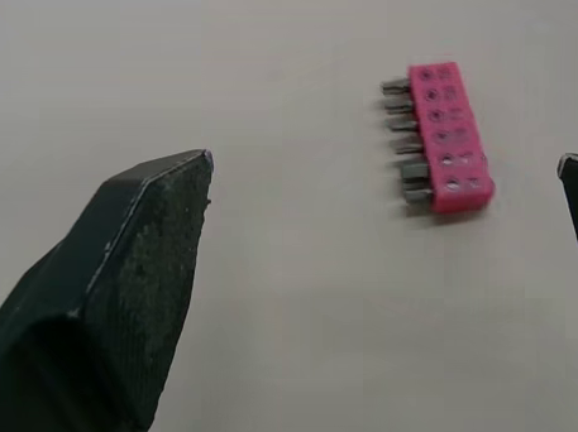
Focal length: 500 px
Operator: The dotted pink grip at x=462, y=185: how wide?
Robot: approximately 1.6 cm
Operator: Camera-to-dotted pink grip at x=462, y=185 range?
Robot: approximately 14.0 cm
